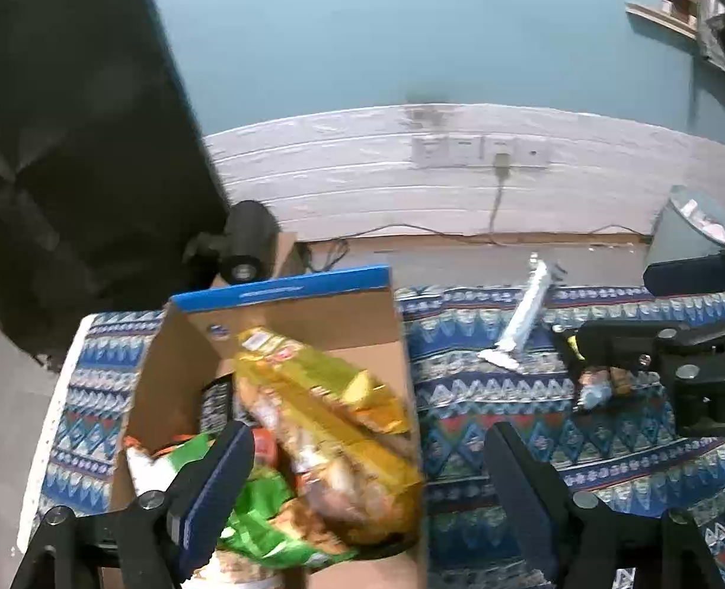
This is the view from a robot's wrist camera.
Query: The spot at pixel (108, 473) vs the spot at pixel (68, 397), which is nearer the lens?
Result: spot at pixel (108, 473)
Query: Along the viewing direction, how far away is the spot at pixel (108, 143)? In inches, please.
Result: 18.9
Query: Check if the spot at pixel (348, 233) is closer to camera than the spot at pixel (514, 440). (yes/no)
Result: No.
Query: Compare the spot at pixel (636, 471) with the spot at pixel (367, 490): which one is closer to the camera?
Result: spot at pixel (367, 490)
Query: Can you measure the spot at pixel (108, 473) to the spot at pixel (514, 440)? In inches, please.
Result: 18.0
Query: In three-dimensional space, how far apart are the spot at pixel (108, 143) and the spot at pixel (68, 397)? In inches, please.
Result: 16.6
